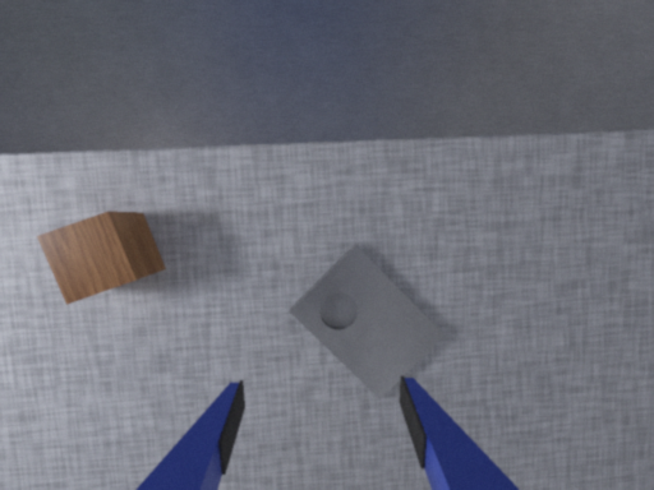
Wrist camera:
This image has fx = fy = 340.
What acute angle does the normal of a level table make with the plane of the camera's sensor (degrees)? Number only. 84
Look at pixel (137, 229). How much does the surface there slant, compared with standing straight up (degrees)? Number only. 0
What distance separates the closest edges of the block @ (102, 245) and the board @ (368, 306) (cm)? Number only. 11.2
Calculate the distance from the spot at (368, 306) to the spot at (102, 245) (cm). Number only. 21.0
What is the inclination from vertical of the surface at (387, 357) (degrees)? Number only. 90
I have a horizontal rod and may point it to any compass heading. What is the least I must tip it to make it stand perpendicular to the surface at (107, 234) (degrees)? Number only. 89
